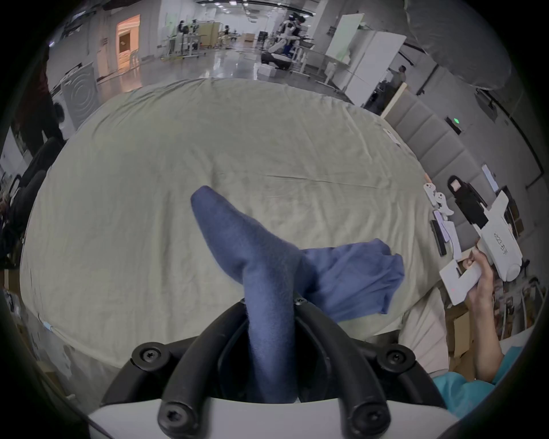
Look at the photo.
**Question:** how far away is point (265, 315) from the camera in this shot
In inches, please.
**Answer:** 3.0

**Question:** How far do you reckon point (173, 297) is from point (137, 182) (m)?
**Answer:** 0.261

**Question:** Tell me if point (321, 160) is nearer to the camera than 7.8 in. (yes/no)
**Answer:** no

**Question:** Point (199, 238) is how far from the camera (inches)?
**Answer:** 10.2

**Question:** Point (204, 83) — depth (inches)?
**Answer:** 22.5

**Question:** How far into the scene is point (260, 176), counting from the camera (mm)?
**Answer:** 353

